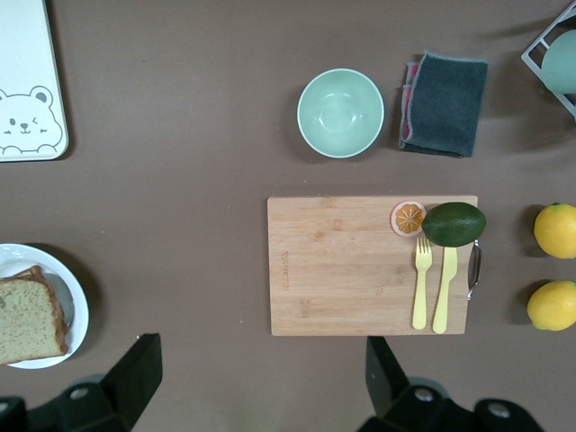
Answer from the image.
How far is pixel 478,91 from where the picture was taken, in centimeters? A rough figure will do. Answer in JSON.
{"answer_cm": 51}
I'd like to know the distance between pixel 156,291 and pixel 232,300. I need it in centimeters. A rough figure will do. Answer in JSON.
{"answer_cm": 13}
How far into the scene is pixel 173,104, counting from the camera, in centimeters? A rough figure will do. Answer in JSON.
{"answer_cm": 54}
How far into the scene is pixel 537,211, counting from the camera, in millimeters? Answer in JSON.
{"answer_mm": 558}
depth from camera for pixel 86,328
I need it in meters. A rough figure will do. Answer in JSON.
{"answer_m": 0.58}
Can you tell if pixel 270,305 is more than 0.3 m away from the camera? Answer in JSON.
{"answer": true}
